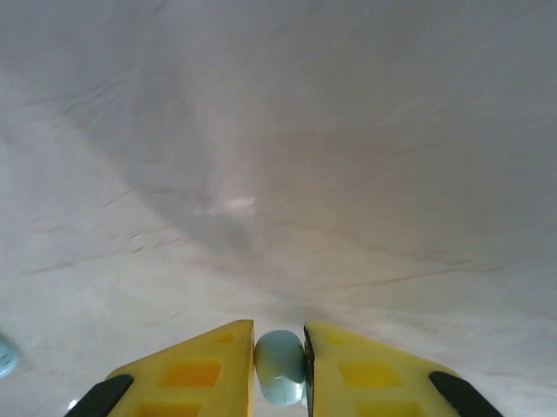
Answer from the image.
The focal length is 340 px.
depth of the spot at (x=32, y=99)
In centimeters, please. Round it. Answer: 9 cm.
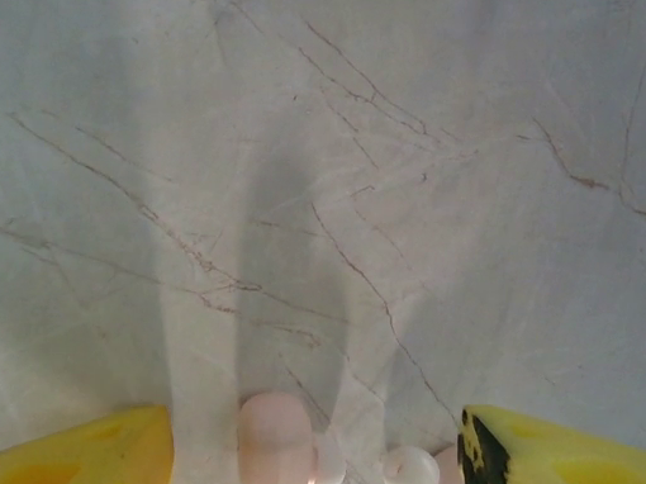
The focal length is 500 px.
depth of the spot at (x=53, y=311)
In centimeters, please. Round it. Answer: 8 cm.
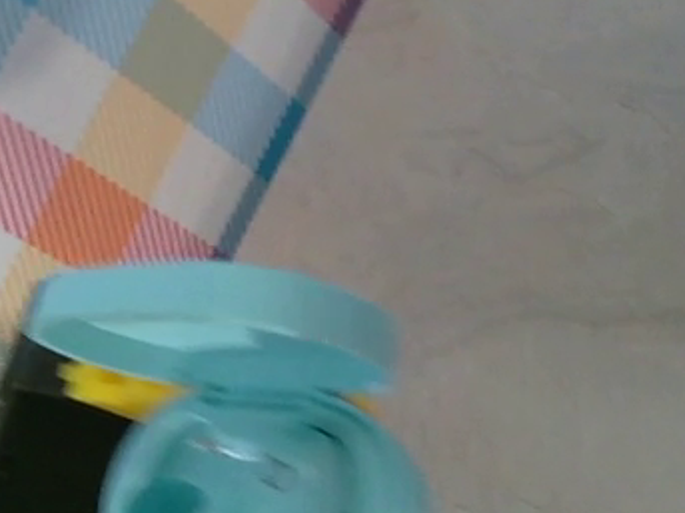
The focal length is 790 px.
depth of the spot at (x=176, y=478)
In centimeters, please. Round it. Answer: 13 cm.
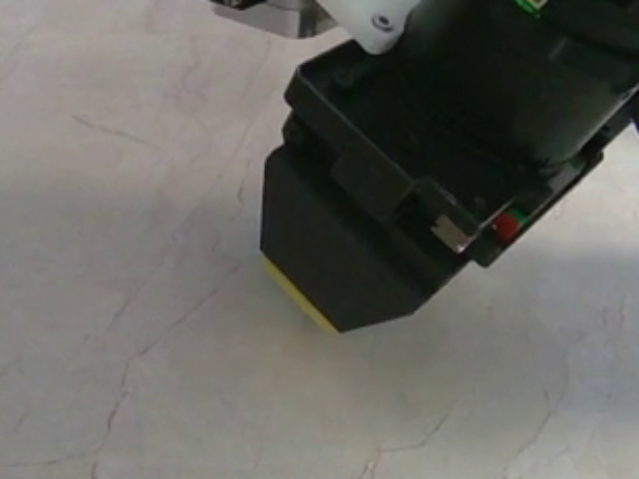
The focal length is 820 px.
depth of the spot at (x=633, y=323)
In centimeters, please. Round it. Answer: 32 cm.
